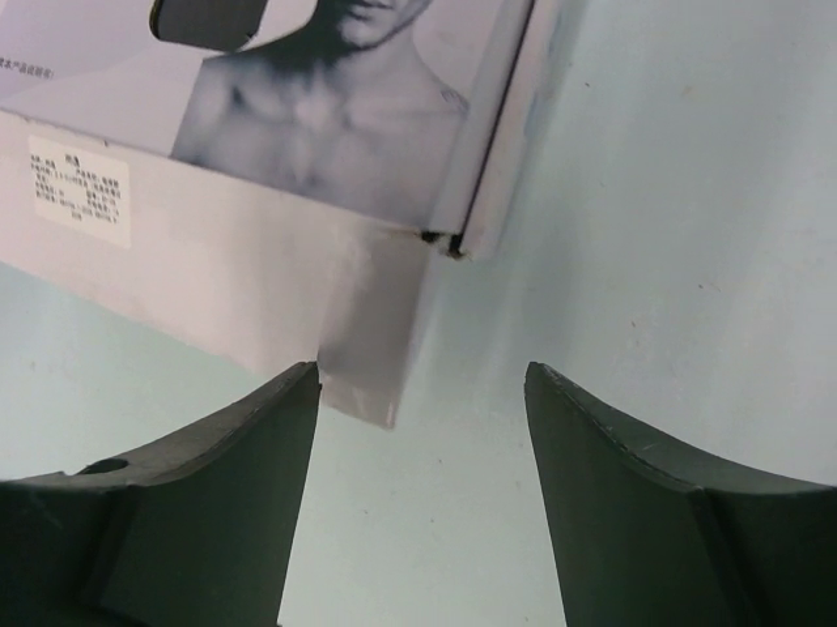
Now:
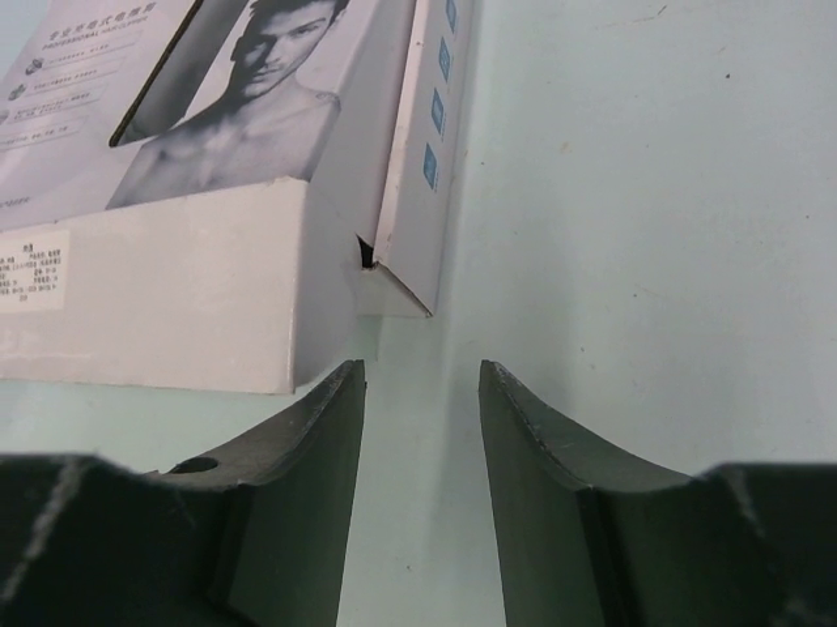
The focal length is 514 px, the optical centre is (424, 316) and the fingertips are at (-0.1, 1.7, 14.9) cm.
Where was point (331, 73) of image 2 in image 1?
[462, 58]
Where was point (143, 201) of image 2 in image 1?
[222, 170]
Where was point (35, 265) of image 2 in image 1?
[87, 186]
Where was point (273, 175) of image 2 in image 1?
[391, 214]
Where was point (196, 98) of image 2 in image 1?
[274, 4]
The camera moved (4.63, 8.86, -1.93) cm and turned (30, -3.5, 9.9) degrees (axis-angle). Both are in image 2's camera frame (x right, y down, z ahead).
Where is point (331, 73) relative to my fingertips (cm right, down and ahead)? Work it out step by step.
In image 1: (462, 58)
Lens distortion: small
With the camera's turn undone = (462, 58) rotated by (-30, 3.5, -9.9) degrees = (470, 340)
Disparity in y = 340 − 73 = 267 px
Pixels from centre = 340 − 316 = 24 px
Depth = (focal length × move down − pixels from centre × move ahead) / disparity = (514 × 8.86 − 24 × (-1.93)) / 267 = (4554.04 − (-46.32)) / 267 = 4600.36 / 267 = 17.2 cm
Right of the camera = (x − centre x) × depth / focal length = (331 − 424) × 17.2 / 514 = -3.1 cm
Down from the camera = (y − centre y) × depth / focal length = (73 − 316) × 17.2 / 514 = -8.1 cm
Offset = (right, down, depth) − fingertips = (-3.1, -8.1, 17.2) − (-0.1, 1.7, 14.9) = (-3.0, -9.8, 2.3) cm
Would the fingertips close on that exact spot? no
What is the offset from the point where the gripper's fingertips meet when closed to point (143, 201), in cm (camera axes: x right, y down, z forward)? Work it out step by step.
In image 1: (222, 170)
Lens distortion: small
With the camera's turn undone = (222, 170) rotated by (-30, 3.5, -9.9) degrees = (258, 479)
Disparity in y = 479 − 201 = 278 px
Pixels from centre = 479 − 316 = 163 px
Depth = (focal length × move down − pixels from centre × move ahead) / disparity = (514 × 8.86 − 163 × (-1.93)) / 278 = (4554.04 − (-314.59)) / 278 = 4868.63 / 278 = 17.5 cm
Right of the camera ≈ -9.7 cm
Down from the camera ≈ -4.0 cm
Offset = (right, down, depth) − fingertips = (-9.7, -4.0, 17.5) − (-0.1, 1.7, 14.9) = (-9.6, -5.7, 2.6) cm
Would the fingertips close on that exact spot? no
